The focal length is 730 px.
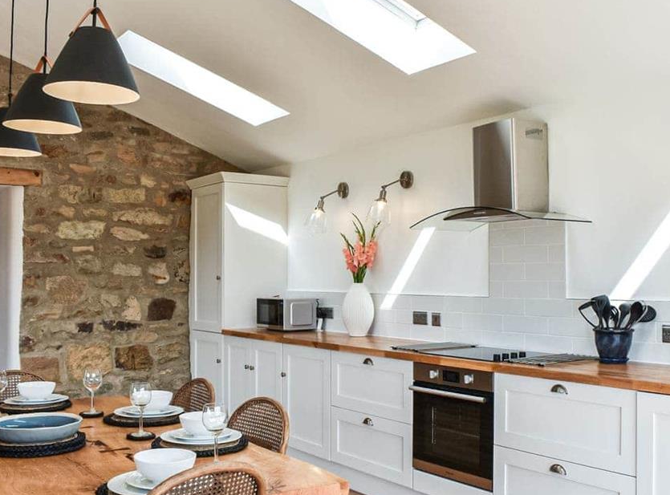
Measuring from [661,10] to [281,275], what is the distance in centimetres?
363

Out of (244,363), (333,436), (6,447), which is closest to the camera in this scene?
(6,447)

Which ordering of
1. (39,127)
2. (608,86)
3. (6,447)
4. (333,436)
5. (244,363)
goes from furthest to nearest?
(244,363) > (333,436) > (608,86) > (39,127) > (6,447)

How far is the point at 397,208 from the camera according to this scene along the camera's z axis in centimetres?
486

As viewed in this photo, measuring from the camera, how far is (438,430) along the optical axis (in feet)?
12.3

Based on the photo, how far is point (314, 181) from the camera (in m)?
5.63

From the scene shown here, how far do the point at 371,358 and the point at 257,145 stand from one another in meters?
2.30

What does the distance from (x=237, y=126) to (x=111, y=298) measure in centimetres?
170

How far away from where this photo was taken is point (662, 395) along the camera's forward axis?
2818 millimetres

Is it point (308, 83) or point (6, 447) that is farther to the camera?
point (308, 83)

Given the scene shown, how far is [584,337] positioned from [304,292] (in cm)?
251

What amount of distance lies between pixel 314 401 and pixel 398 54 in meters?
2.17

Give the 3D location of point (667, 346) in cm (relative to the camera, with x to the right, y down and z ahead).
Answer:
(152, 45, 334)

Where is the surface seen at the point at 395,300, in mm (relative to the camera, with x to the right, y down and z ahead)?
(401, 349, 4825)

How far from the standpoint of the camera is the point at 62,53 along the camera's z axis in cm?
223

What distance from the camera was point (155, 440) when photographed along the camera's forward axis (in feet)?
7.88

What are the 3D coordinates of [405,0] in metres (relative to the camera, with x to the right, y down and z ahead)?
(0.33, -1.15, 3.43)

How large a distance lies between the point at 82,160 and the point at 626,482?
4.49 m

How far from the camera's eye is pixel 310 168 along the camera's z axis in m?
5.67

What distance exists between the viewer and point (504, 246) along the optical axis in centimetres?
411

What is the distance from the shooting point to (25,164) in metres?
5.49

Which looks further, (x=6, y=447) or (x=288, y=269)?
(x=288, y=269)

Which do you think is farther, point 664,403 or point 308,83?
point 308,83
